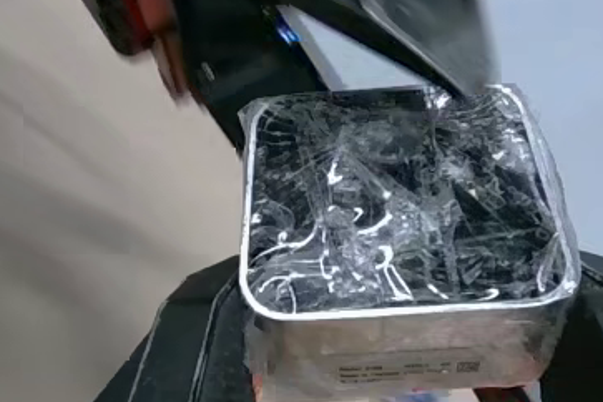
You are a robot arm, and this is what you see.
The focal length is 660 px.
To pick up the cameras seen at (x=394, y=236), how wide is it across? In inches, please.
1.7
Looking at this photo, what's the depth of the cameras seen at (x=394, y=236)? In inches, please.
3.5
